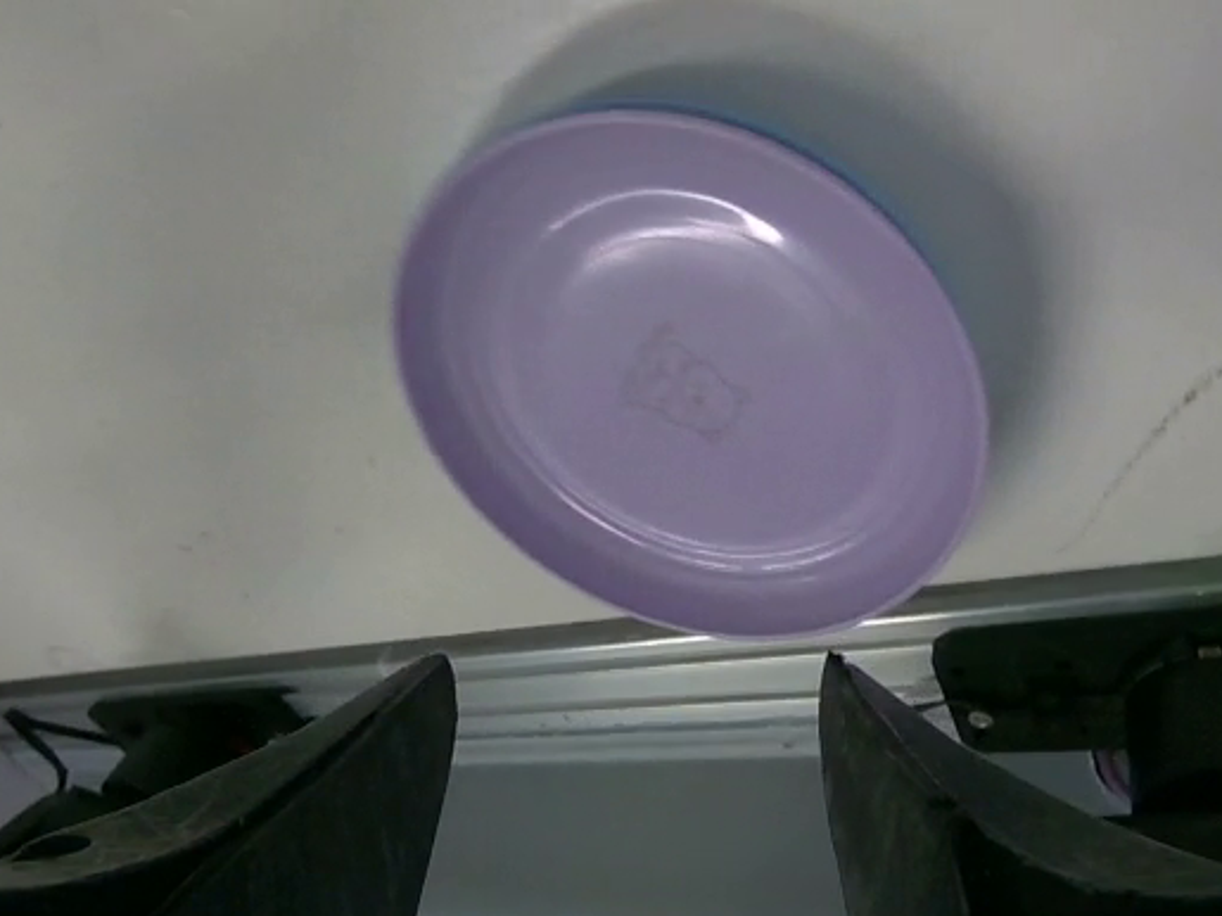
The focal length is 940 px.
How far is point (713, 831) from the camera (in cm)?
54.3
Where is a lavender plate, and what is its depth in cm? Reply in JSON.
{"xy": [686, 366], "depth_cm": 32.9}
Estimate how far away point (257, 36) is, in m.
0.29
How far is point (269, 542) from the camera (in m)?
0.48
